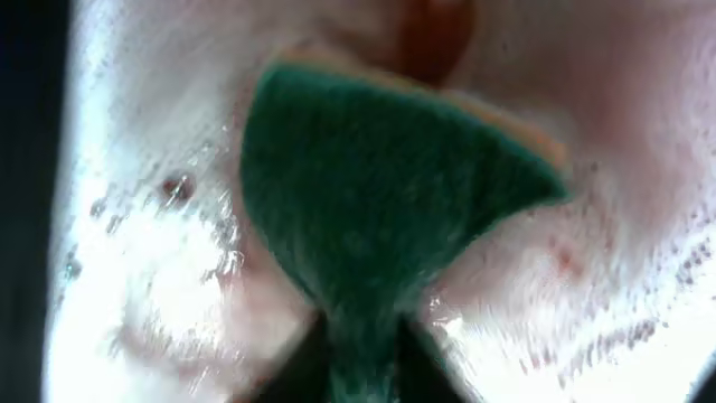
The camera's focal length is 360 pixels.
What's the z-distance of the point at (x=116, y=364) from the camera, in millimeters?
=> ~101 millimeters
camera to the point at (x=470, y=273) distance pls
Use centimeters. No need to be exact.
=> ~9 centimeters
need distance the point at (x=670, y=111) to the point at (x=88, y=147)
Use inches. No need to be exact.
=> ~5 inches
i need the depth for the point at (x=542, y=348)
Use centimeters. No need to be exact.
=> ~10 centimeters
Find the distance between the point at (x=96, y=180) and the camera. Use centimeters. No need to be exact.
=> ~8 centimeters
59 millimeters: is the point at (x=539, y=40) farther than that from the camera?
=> Yes
